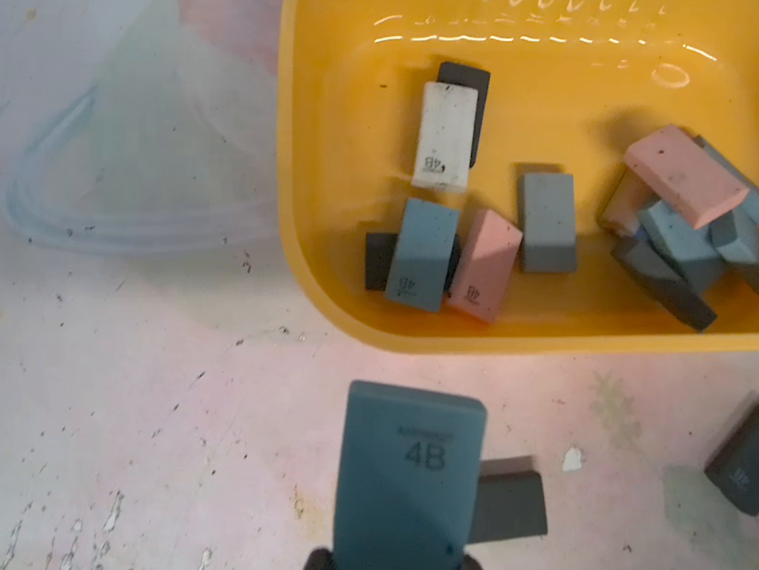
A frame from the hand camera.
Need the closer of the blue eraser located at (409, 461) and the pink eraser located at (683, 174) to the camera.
The blue eraser
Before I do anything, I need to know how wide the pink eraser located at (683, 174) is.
2.7 cm
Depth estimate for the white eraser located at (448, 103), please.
22.3 cm
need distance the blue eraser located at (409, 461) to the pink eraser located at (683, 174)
19.3 cm
